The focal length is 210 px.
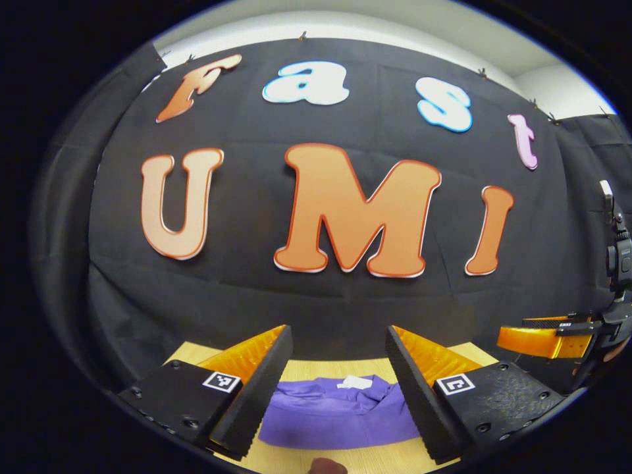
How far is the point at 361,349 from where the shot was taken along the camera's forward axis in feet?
1.813

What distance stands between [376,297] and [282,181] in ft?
1.335

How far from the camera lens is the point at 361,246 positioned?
479mm

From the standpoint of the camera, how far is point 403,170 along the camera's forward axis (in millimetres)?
449

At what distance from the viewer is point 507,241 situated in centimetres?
47.9

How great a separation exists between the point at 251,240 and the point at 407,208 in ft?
1.260

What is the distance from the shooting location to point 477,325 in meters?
0.532

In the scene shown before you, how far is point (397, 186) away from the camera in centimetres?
45.6

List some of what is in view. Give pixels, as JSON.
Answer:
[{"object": "purple fabric garment", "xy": [336, 411]}, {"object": "pale wooden tabletop", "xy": [375, 369]}]

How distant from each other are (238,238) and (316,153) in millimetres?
290

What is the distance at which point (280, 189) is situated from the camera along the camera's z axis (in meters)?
0.462

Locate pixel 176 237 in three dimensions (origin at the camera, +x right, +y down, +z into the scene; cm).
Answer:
(-36.8, 0.0, 46.5)

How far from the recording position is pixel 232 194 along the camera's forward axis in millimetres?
469

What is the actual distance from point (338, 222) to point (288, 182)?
0.154 m

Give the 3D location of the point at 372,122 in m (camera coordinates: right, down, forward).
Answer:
(0.129, -0.321, 0.431)
